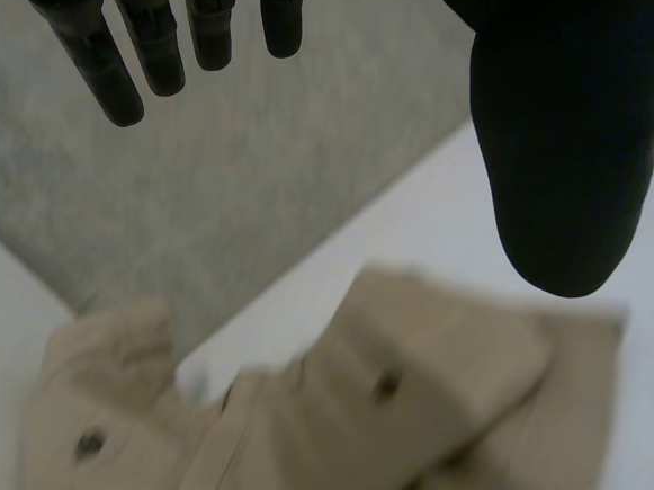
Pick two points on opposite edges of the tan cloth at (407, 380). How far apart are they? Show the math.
Actual size ≈ 34.1 cm
Opposite edges: (41, 380), (610, 380)
Size in the image = 610 − 41 = 569 px
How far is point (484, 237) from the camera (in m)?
0.362
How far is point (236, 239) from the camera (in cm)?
56.3
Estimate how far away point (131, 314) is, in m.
0.368
